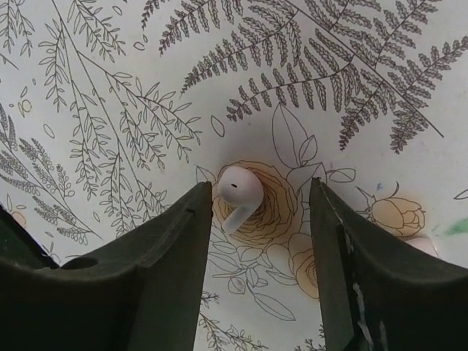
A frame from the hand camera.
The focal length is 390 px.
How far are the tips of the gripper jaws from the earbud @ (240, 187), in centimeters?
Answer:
0.8 centimeters, roughly.
